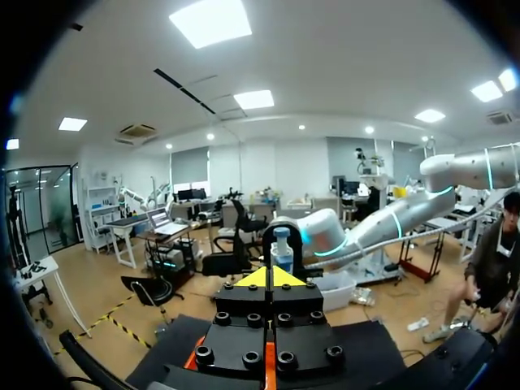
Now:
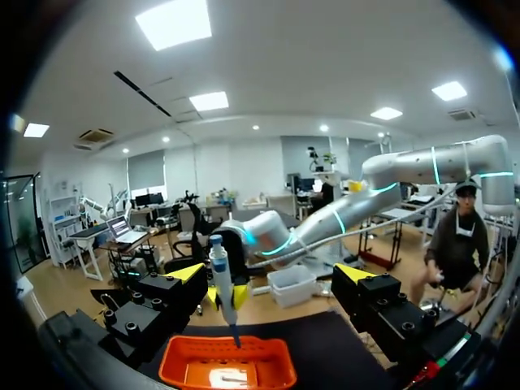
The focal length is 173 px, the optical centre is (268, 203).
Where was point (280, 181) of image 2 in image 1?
[325, 183]
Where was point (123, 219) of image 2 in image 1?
[163, 211]
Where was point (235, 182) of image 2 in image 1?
[280, 181]
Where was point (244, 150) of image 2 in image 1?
[290, 150]
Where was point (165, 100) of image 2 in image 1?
[209, 97]
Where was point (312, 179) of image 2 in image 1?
[357, 182]
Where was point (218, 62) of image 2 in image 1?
[261, 60]
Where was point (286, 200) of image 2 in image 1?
[331, 202]
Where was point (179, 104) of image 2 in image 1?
[223, 102]
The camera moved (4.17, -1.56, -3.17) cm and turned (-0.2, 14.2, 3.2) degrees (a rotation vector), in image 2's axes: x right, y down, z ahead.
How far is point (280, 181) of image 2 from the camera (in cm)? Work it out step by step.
Same point in image 1: (325, 183)
Lens distortion: small
Without the rotation = (325, 183) rotated by (0.2, -14.2, -3.2) degrees = (279, 182)
Disparity in x = 279 - 280 = -1 px, too small to triangulate
Estimated depth ≈ 523.2 cm
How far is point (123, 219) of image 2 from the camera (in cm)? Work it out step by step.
Same point in image 1: (163, 211)
Lens distortion: too large to triangulate
Estimated depth ≈ 152.4 cm
